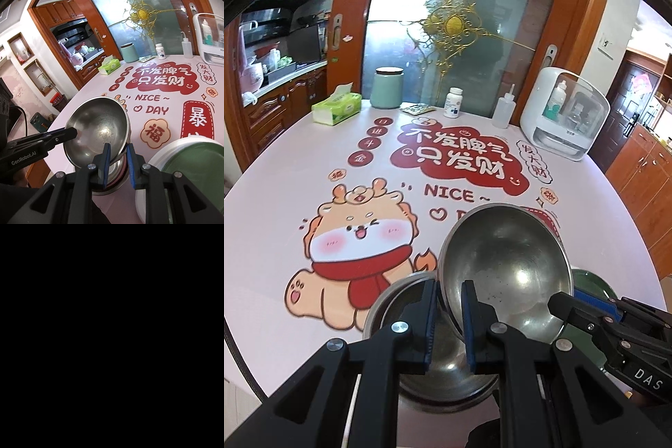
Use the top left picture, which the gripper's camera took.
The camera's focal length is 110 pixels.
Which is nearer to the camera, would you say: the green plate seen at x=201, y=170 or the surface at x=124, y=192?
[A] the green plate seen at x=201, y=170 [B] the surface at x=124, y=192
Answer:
[A] the green plate seen at x=201, y=170
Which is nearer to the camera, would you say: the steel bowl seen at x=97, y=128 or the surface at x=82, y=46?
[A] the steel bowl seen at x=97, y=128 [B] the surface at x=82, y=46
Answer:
[A] the steel bowl seen at x=97, y=128
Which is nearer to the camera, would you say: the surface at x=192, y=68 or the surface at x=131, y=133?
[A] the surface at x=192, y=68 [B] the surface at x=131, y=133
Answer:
[B] the surface at x=131, y=133
